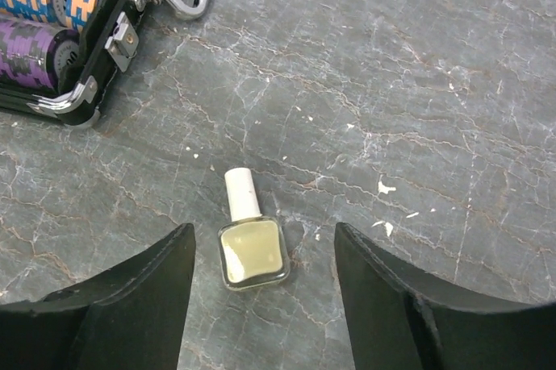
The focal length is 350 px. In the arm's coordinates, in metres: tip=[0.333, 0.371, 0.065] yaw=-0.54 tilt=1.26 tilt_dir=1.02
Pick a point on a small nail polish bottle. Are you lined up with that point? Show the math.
Small nail polish bottle: pixel (252, 249)
Going straight down, the gripper lands at: (264, 246)
Gap right in the picture: about -0.006 m
Gap up in the picture: about -0.001 m
Picture right, in the arm's axes = (cos(yaw), sin(yaw)) = (cos(-0.54), sin(-0.54)) = (0.858, -0.514)
Picture up, in the arm's axes = (-sin(yaw), cos(yaw)) = (0.514, 0.858)
Move = gap right * picture right + gap up * picture up = -0.006 * (0.858, -0.514) + (-0.001) * (0.514, 0.858) = (-0.006, 0.002) m
Goal = tip + move = (0.333, 0.371) + (-0.006, 0.002) = (0.327, 0.373) m
Length of the move = sqrt((-0.006)^2 + 0.002^2) = 0.006 m
Lined up (within 0.02 m)? 0.006 < 0.02, so yes
